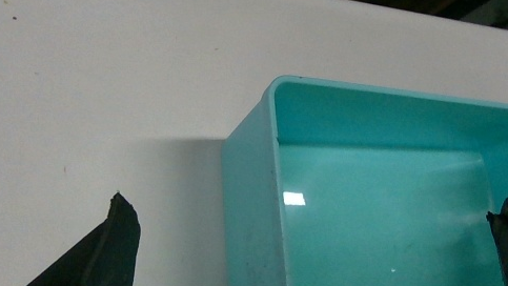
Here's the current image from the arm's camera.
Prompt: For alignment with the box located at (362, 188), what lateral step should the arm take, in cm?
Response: right 6.0 centimetres

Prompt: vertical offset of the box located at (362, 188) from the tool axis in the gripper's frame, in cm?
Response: down 16.0 centimetres

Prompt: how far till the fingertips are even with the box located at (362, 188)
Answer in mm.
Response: 209 millimetres

